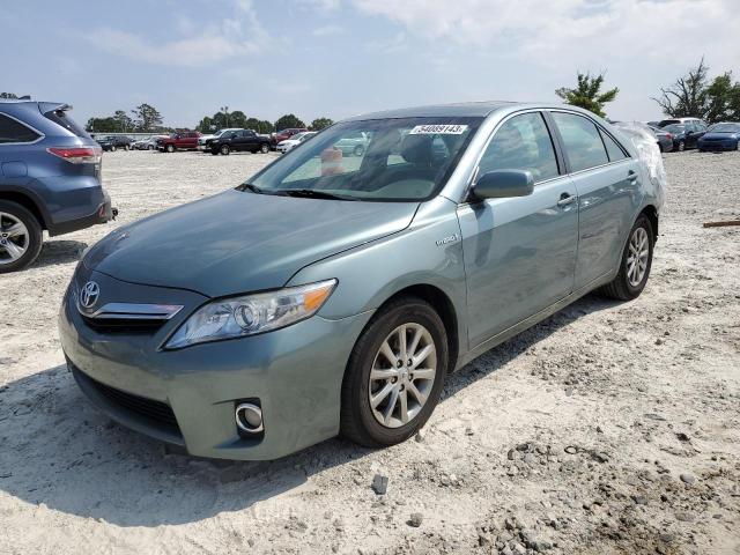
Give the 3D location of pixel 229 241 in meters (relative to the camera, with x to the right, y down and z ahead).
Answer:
(-0.66, -0.17, 2.81)

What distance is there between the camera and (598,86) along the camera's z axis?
48.2 metres

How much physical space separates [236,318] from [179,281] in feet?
1.11

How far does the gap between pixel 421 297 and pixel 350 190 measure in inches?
32.3

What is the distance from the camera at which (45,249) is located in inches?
301

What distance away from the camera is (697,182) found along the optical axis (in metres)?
14.0

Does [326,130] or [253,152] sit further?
[253,152]

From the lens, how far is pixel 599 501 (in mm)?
2496

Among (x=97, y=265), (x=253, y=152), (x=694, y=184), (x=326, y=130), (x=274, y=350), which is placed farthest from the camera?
(x=253, y=152)

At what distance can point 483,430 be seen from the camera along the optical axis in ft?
10.1

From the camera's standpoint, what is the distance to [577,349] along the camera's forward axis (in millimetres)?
4094

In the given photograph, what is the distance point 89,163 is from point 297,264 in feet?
16.9

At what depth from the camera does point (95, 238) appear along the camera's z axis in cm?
819

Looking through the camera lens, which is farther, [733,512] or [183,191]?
[183,191]

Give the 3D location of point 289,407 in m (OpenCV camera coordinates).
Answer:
(-0.33, 0.53, 2.44)

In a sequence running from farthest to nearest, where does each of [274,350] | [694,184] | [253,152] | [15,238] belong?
[253,152] → [694,184] → [15,238] → [274,350]

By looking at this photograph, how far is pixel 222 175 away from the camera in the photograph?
19.2 meters

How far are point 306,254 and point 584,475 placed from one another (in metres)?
1.57

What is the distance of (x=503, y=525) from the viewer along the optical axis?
2.37 meters

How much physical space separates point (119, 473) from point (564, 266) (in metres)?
2.84

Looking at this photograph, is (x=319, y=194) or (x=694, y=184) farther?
(x=694, y=184)

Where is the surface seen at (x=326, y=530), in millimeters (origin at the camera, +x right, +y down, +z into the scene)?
(-172, 1000, 2375)

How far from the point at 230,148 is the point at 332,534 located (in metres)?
36.9
